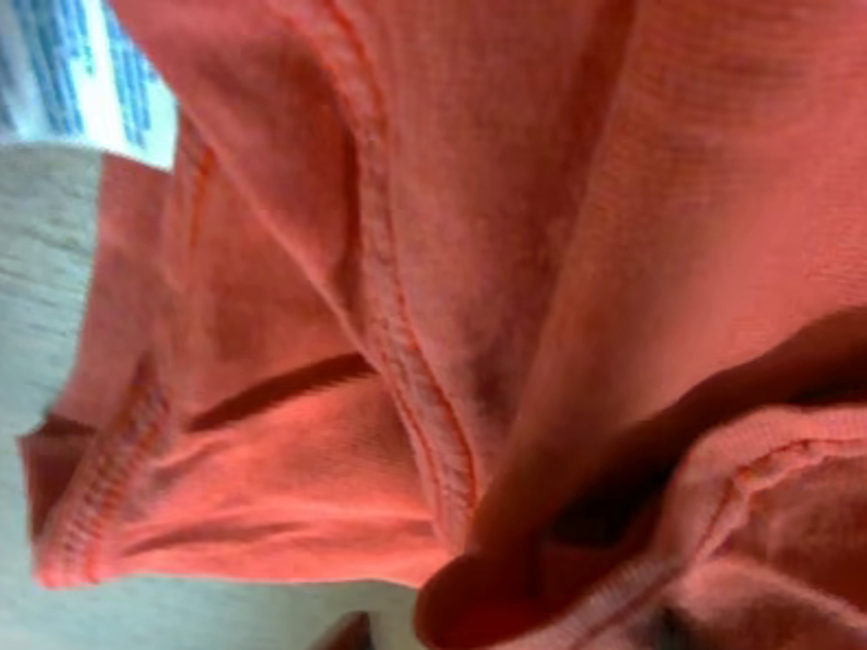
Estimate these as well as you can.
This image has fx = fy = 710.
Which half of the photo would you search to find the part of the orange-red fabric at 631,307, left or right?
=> right
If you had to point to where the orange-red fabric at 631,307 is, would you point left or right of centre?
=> right
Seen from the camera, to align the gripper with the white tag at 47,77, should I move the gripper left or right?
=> left
